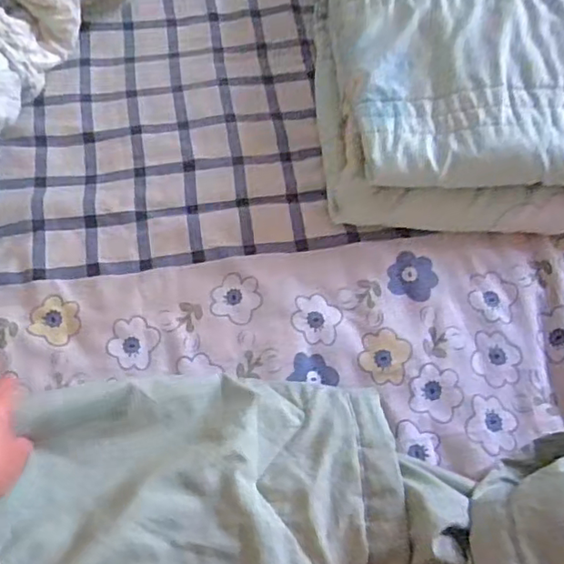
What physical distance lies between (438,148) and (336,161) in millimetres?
122

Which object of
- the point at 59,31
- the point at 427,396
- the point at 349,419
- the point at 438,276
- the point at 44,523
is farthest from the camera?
the point at 59,31

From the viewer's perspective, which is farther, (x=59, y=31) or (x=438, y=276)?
(x=59, y=31)

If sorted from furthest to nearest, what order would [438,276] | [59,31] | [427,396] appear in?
[59,31] → [438,276] → [427,396]

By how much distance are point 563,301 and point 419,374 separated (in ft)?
0.622

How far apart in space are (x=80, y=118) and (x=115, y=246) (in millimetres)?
201

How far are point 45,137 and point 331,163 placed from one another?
0.350 meters

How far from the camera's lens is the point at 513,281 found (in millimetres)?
680

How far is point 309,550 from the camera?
0.472 metres

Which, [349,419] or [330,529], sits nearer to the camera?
[330,529]

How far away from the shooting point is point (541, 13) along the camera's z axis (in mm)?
742

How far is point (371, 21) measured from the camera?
2.465 feet

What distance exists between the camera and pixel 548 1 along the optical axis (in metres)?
0.753

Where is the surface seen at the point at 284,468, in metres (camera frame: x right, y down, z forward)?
(0.001, 0.165, 0.499)

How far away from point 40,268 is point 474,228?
484mm

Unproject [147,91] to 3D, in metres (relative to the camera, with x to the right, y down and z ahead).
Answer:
(-0.176, -0.239, 0.784)

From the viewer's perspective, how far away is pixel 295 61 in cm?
83.4

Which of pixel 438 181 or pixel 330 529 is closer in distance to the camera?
pixel 330 529

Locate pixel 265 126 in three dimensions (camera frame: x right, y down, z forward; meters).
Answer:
(-0.025, -0.186, 0.765)

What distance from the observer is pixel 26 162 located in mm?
703

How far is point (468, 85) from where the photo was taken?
69.0cm

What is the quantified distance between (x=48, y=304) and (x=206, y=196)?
220mm

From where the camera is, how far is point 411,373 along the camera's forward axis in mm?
617
